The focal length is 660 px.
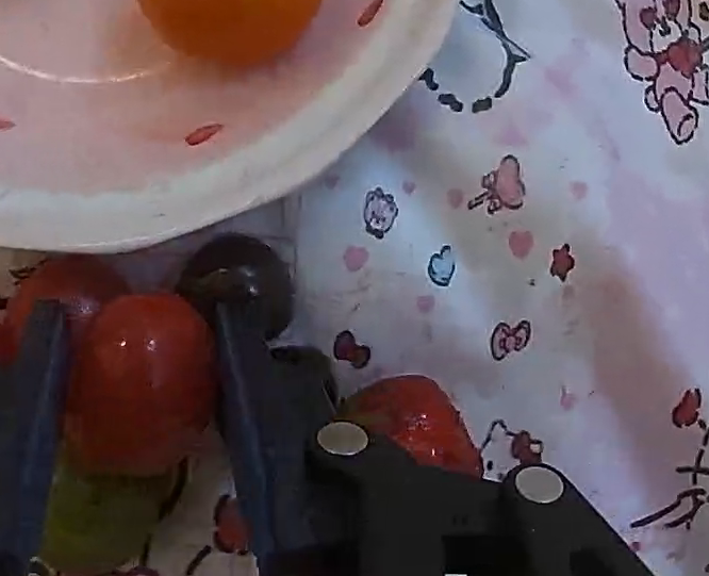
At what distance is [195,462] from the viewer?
14.3 cm

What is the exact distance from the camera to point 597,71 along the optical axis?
0.500 feet

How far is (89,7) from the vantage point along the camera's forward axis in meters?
0.150

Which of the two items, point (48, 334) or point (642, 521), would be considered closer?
point (48, 334)

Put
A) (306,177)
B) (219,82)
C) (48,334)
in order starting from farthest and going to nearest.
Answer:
(219,82) > (306,177) > (48,334)

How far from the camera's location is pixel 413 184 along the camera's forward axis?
5.72 inches

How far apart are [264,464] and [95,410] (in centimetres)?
4.1

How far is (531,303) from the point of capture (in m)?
0.141

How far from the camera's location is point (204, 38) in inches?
5.18

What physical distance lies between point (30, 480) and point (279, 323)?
0.075 m

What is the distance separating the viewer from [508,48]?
14.6 cm

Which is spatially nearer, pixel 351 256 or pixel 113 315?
pixel 113 315

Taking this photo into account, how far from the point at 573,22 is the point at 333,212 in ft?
0.260

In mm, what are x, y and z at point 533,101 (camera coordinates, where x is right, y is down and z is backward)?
(42, -39, -141)

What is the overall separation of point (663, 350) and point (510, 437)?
0.039 meters

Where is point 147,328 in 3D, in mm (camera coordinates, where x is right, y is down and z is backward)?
(-36, 8, -111)

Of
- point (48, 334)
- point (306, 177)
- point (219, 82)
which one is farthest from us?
point (219, 82)

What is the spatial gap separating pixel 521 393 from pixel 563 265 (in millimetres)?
29

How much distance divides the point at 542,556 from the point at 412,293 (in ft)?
0.260

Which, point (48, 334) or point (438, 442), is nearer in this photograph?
point (48, 334)

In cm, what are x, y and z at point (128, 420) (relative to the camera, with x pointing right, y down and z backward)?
(-3.8, 2.4, -10.9)

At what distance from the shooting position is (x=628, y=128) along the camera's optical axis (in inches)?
5.93

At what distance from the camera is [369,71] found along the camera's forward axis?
0.134 metres
